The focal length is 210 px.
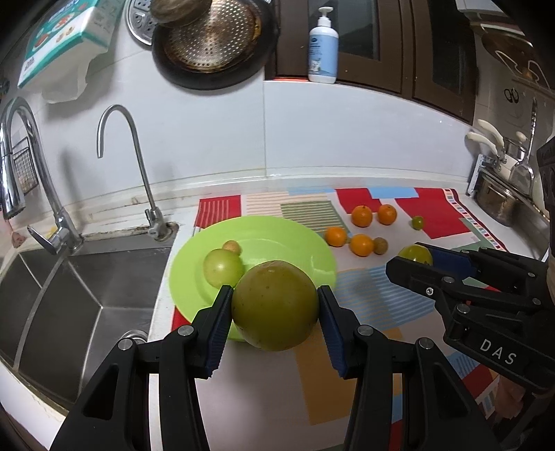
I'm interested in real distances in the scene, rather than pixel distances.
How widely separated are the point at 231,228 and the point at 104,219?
36.2 centimetres

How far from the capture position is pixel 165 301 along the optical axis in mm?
241

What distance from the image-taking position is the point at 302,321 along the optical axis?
9.4cm

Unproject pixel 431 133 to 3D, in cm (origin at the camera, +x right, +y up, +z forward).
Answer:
(42.2, 27.6, 41.2)

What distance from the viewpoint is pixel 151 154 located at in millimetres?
370

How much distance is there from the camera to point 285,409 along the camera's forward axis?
0.147 metres

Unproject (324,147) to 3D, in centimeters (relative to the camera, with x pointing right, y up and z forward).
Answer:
(10.7, 18.9, 42.3)

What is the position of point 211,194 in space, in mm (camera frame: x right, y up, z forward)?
(-136, 89, 433)

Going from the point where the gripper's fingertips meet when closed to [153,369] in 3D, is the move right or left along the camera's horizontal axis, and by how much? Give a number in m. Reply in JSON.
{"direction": "left", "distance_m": 0.047}

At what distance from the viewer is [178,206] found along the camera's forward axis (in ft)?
1.419

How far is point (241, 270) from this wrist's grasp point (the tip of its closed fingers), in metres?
0.130

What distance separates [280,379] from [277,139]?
40.3 centimetres

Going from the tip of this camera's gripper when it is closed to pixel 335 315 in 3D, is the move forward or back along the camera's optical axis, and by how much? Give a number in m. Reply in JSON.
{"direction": "back", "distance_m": 0.041}

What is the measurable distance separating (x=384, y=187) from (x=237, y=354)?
1.602 feet

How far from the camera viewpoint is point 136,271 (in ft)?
1.042

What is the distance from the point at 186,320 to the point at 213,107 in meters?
0.361

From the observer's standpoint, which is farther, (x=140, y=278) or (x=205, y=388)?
(x=140, y=278)

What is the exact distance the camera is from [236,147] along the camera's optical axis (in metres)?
0.398

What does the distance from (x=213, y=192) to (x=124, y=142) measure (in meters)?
0.236

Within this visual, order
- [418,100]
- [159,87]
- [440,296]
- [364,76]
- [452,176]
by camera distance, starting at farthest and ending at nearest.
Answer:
[452,176] > [418,100] > [364,76] > [159,87] > [440,296]

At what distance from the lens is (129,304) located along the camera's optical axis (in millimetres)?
347

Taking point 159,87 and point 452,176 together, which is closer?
point 159,87

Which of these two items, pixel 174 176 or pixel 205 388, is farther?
pixel 174 176

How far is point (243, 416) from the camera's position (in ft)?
0.458

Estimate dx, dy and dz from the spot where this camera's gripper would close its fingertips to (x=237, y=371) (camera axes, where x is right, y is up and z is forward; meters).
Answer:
(-0.036, -0.099, 0.047)

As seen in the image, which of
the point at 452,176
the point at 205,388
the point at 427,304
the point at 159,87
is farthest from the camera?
the point at 452,176

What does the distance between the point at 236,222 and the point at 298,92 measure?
0.907 ft
